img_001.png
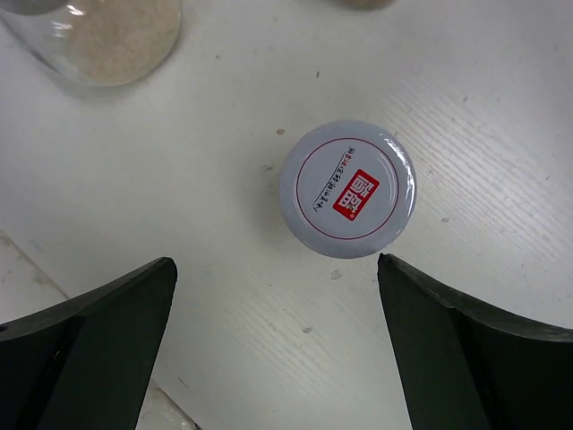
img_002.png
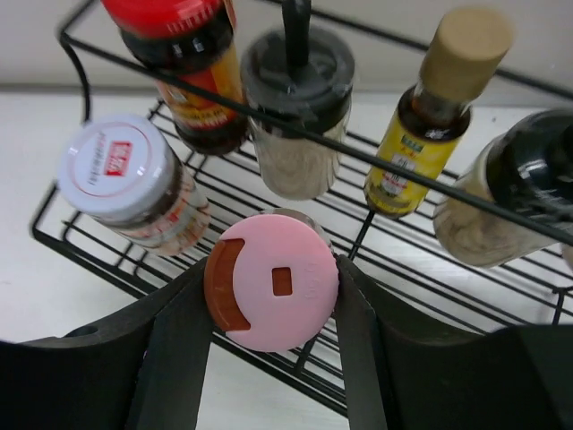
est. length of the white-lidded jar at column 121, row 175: 0.103 m.
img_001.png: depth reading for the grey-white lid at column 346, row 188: 0.154 m.
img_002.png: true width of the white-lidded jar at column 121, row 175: 0.058 m.
